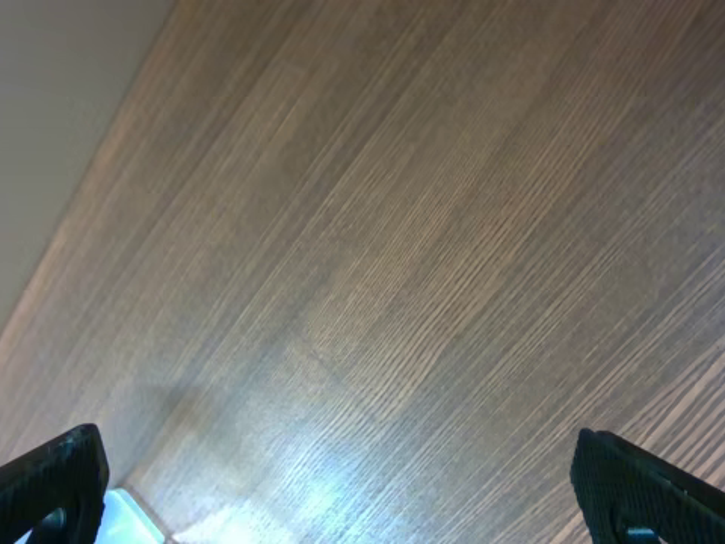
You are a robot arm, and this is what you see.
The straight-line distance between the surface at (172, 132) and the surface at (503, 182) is 30 cm.
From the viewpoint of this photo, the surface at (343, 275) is 36 cm away.
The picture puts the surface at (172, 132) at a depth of 44 cm.
